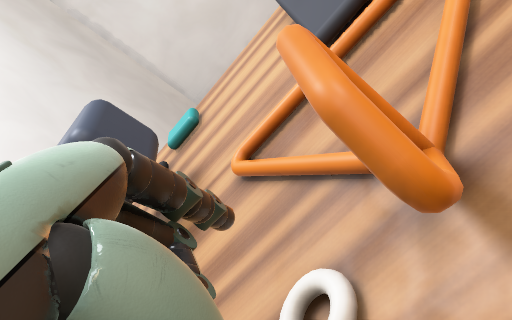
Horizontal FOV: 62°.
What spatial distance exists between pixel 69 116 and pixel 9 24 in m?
0.804

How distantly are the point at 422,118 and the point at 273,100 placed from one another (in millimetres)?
216

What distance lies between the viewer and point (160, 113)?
3.112 m

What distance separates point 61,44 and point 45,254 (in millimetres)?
3133

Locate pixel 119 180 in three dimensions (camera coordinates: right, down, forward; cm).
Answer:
(-3.2, 0.5, 10.1)

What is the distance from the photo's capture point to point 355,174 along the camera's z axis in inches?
10.07

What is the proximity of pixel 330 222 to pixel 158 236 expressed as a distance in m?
0.133

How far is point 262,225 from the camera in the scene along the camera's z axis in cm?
30.8

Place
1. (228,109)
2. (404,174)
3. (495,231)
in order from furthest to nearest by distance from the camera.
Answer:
(228,109)
(495,231)
(404,174)

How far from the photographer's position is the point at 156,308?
75 mm

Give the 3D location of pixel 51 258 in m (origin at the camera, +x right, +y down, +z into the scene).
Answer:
(-0.033, 0.016, 0.070)

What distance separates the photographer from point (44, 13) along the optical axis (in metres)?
3.013

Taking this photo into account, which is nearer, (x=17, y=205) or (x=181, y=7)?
(x=17, y=205)

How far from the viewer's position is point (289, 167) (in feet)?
0.986

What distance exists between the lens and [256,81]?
0.493 m

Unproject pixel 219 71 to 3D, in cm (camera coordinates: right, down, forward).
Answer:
(-31.9, -77.3, 375.5)

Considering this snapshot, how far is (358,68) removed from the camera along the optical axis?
1.058 feet

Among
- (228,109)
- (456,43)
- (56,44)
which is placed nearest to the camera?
(456,43)

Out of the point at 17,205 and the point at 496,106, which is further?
the point at 496,106

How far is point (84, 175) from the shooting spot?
3.57 inches

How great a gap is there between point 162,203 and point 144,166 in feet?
0.058

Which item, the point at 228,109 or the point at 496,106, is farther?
the point at 228,109
